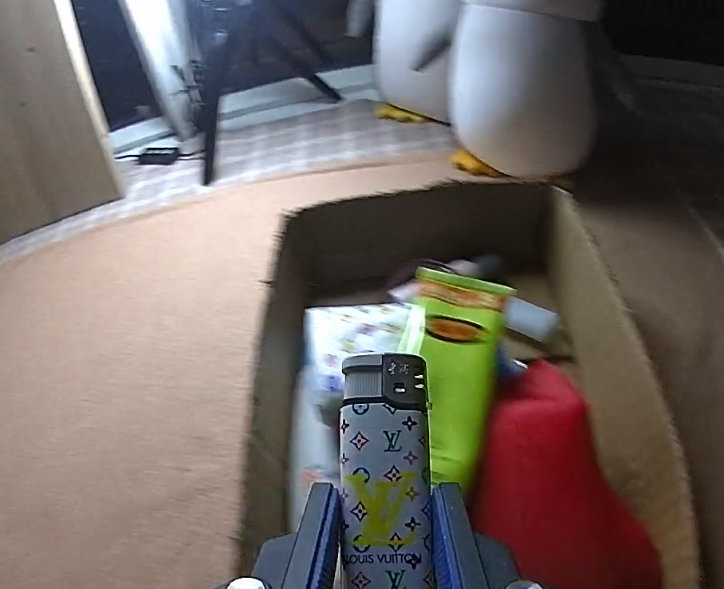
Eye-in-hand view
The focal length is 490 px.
[request] What's the z-distance of the green tube at (x=458, y=377) from the camera?
(A) 8 inches
(B) 16 inches
[reply] A
[request] depth check: the lighter at (x=386, y=512) vs the cardboard box at (x=581, y=265), which is farther
(A) the lighter
(B) the cardboard box
[reply] B
[request] So how far away from us is point (x=613, y=239) in this picture?
(A) 51 inches
(B) 26 inches
(C) 13 inches
[reply] C
[request] Determine the distance from the green tube at (x=458, y=377) to the cardboard box at (x=581, y=265).
(A) 8 inches
(B) 4 inches
[reply] B
[request] I'd like to know how much farther point (x=10, y=228) is than point (x=527, y=240) from where the camera is.
(A) 4 inches
(B) 8 inches
[reply] B
[request] Give me the depth of point (x=666, y=508).
(A) 6 inches
(B) 3 inches
[reply] A
